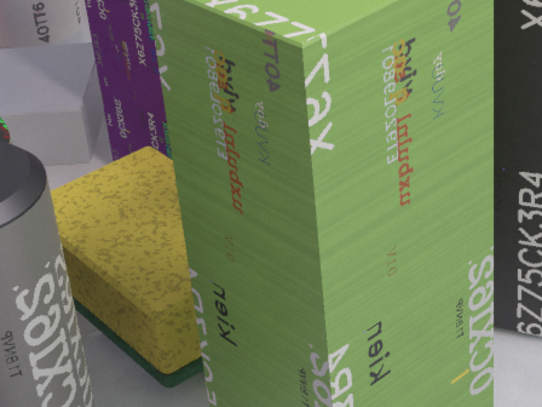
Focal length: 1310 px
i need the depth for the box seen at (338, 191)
roughly 349 mm
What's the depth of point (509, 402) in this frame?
roughly 477 mm
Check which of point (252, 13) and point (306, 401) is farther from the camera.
point (306, 401)
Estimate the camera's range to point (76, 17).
roughly 727 mm
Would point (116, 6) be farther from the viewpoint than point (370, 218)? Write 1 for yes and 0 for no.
1
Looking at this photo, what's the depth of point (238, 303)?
roughly 399 mm
